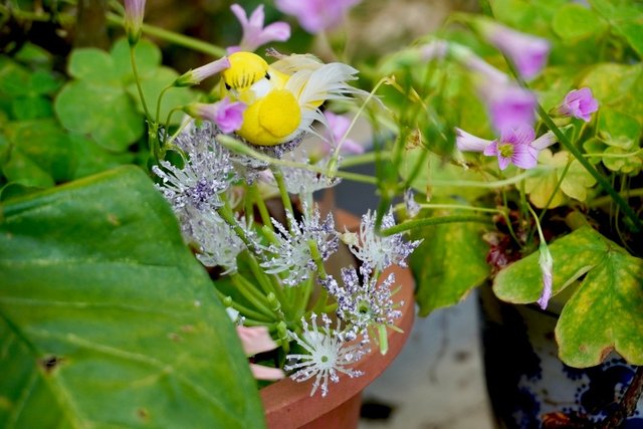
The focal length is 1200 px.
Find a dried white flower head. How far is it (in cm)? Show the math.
Pixel: (197, 172)
Opposite edges: (180, 217), (211, 129)
Apparent size = √((211 − 180)² + (217 − 129)²) = 93 px
Physical size ≈ 3.9 cm
Distance = focal length × physical size ÷ apparent size = 1200 × 3.9 ÷ 93 = 50.3 cm
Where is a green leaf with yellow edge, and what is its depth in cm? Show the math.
Pixel: (448, 263)
Opposite edges: (423, 315), (469, 212)
Apparent size = √((469 − 423)² + (315 − 212)²) = 113 px
Physical size ≈ 5.5 cm
Distance = focal length × physical size ÷ apparent size = 1200 × 5.5 ÷ 113 = 58.4 cm
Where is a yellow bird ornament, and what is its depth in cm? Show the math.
Pixel: (283, 93)
Opposite edges: (222, 96), (362, 90)
Apparent size = √((362 − 222)² + (96 − 90)²) = 140 px
Physical size ≈ 5.7 cm
Distance = focal length × physical size ÷ apparent size = 1200 × 5.7 ÷ 140 = 48.9 cm
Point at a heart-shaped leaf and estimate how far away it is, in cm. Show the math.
Pixel: (592, 298)
Opposite edges: (532, 253), (642, 344)
Apparent size = √((642 − 532)² + (344 − 253)²) = 143 px
Physical size ≈ 6.2 cm
Distance = focal length × physical size ÷ apparent size = 1200 × 6.2 ÷ 143 = 52.0 cm
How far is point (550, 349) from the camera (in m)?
0.573
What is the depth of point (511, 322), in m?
0.588
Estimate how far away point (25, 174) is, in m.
0.616
